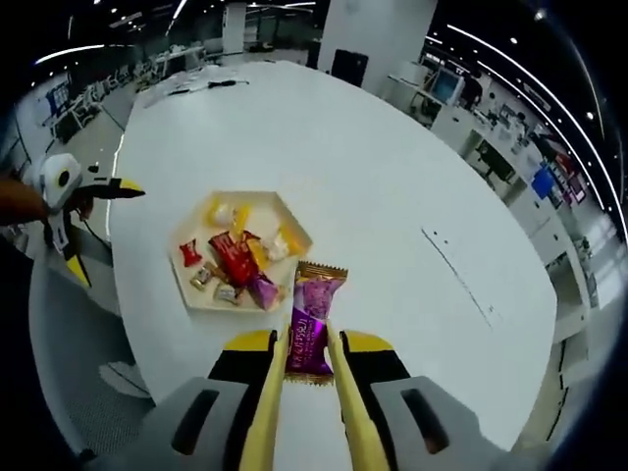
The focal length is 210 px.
Checking the spot at pixel (343, 214) against the spot at pixel (372, 87), the farther from the camera turns out to be the spot at pixel (372, 87).
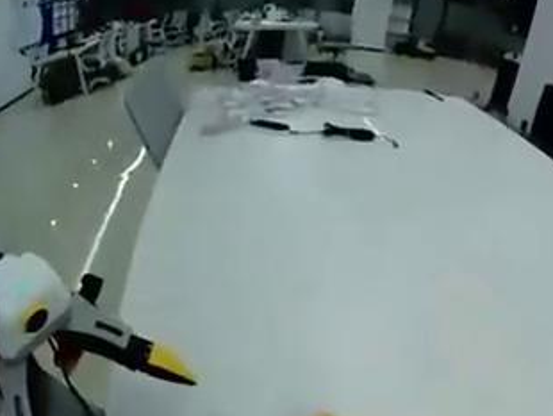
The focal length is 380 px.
Checking the spot at pixel (254, 111) against the spot at pixel (464, 247), the farther from the camera turns out to be the spot at pixel (254, 111).
